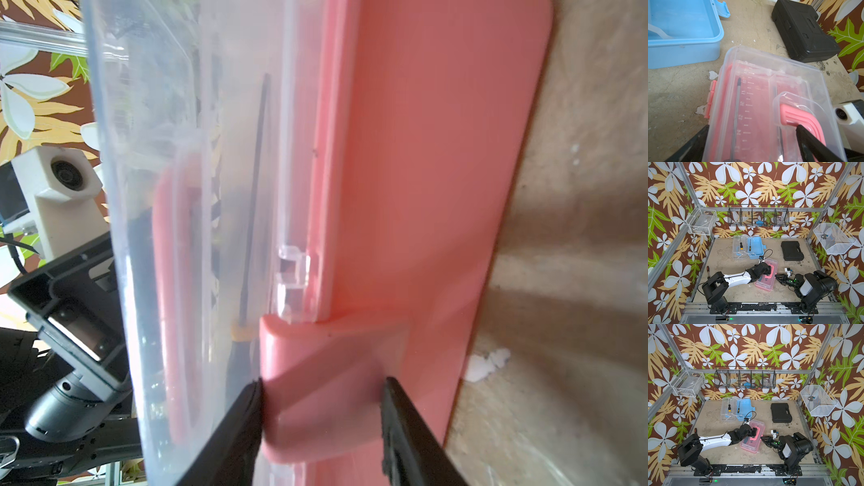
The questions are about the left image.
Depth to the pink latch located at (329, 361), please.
~8.3cm.
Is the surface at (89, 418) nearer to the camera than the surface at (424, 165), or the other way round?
The surface at (424, 165).
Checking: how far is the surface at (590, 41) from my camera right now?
~7.7cm.
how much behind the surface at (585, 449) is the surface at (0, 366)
~8.3cm.
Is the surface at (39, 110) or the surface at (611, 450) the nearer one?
The surface at (611, 450).
